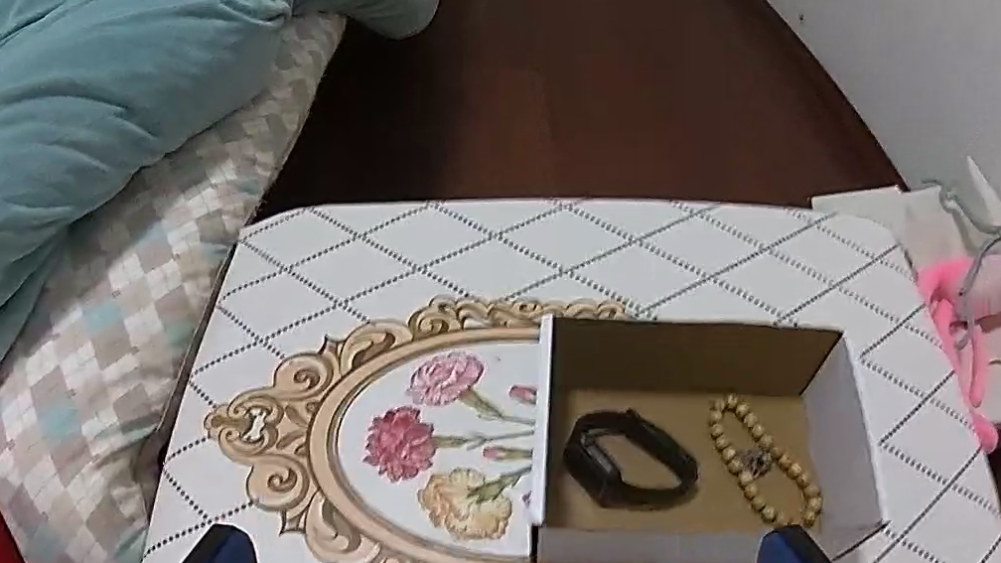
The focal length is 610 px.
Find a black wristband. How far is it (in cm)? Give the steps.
Position in the image: (588, 463)
Endpoints: (580, 418), (672, 505)
Apparent size = sqrt((672 - 580)^2 + (505 - 418)^2) = 127 px
Actual size ≈ 7.3 cm
Distance from the camera = focal length * actual size / apparent size = 610 * 7.3 / 127 = 35.1 cm
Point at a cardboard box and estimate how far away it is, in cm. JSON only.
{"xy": [797, 377], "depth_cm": 35.3}
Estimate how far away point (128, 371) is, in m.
0.385
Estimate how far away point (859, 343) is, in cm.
39.3
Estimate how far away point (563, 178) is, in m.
1.168
